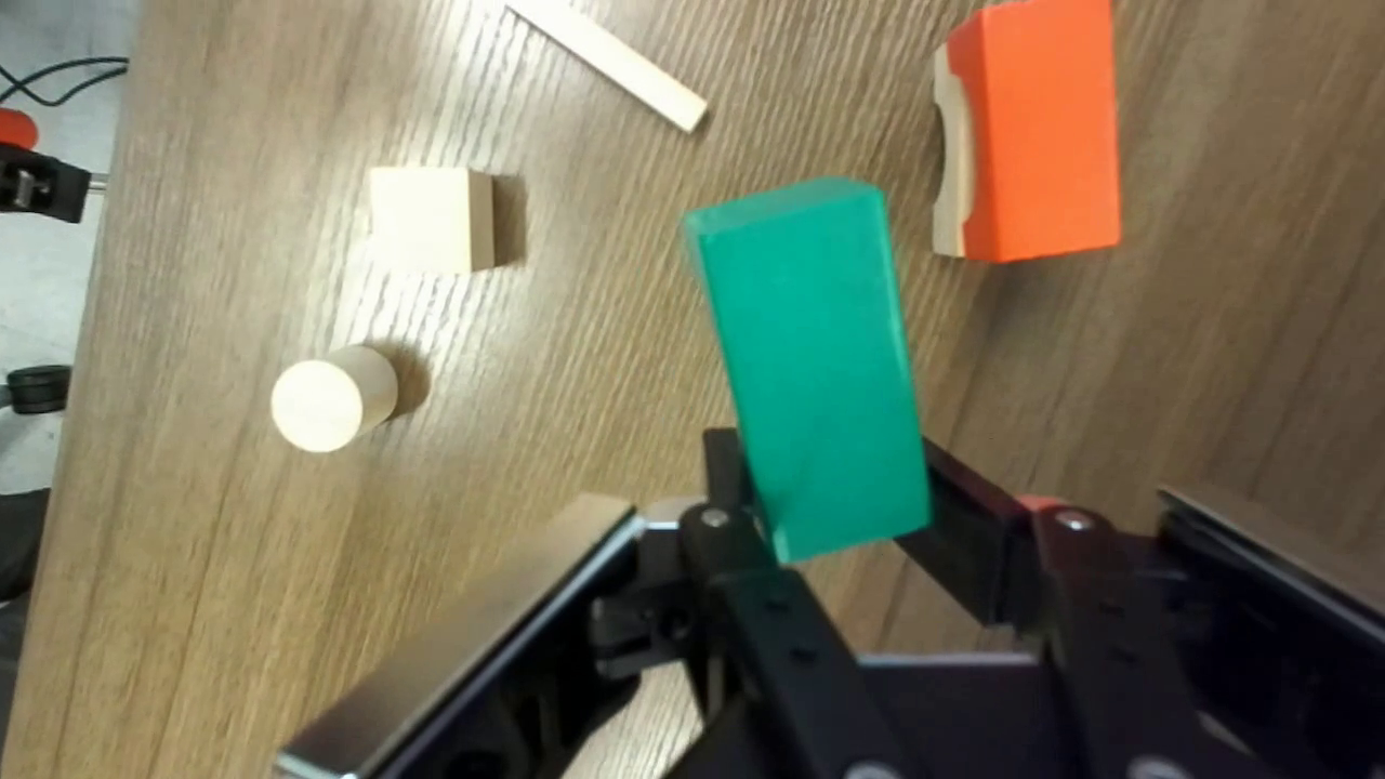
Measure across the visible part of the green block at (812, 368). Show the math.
True size ≈ 3.0 cm
Edges: (730, 390), (905, 345)
Size in pixels = √((905 - 730)² + (390 - 345)²) = 181 px
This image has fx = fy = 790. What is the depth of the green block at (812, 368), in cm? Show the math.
Distance = focal length · true size / size in pixels = 790 · 3.0 / 181 = 13.1 cm
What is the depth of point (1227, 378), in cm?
25.8
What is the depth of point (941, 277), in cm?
25.5
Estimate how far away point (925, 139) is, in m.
0.246
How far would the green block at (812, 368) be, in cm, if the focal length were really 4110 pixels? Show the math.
Distance = focal length · true size / size in pixels = 4110 · 3.0 / 181 = 68.1 cm
